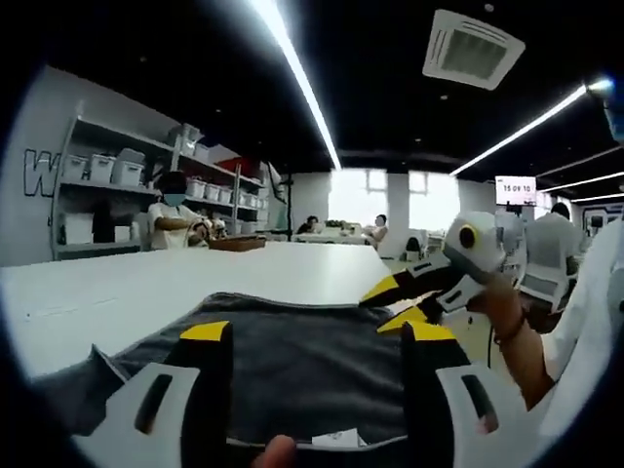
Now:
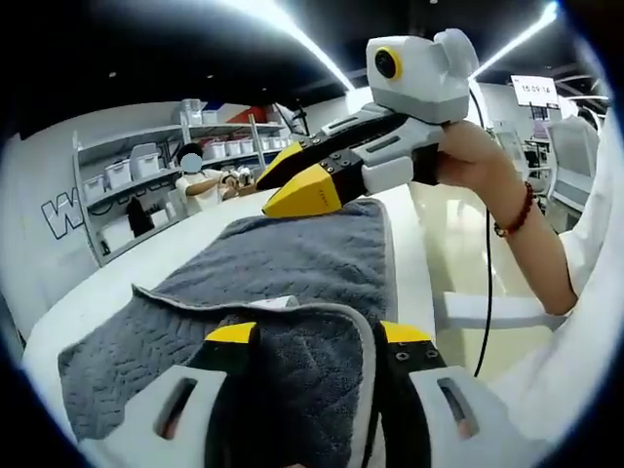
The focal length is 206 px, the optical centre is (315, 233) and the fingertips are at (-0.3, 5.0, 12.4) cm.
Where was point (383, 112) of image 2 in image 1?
[447, 263]
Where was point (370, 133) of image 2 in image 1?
[440, 280]
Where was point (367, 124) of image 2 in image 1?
[437, 271]
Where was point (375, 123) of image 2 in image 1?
[443, 271]
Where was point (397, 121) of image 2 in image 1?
[458, 274]
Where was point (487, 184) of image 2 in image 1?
[500, 313]
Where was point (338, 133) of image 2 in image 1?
[420, 276]
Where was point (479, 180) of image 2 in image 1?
[494, 311]
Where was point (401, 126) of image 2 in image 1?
[460, 280]
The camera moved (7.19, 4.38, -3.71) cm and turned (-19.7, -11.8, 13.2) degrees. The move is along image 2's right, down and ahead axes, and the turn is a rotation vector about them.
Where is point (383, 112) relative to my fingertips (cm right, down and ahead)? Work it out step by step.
Same point in image 1: (447, 263)
Lens distortion: too large to triangulate
Depth by eye ~ 14.2 cm
Right of the camera ~ 5.6 cm
Down from the camera ~ -9.9 cm
Offset = (right, down, depth) - fingertips = (5.6, -9.9, 14.2) - (-0.3, 5.0, 12.4) = (5.9, -14.9, 1.8) cm
Would the fingertips close on that exact spot? no
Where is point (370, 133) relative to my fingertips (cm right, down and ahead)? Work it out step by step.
Same point in image 1: (440, 280)
Lens distortion: too large to triangulate
Depth by eye ~ 14.9 cm
Right of the camera ~ 4.4 cm
Down from the camera ~ -8.1 cm
Offset = (right, down, depth) - fingertips = (4.4, -8.1, 14.9) - (-0.3, 5.0, 12.4) = (4.7, -13.1, 2.5) cm
Would the fingertips close on that exact spot? no
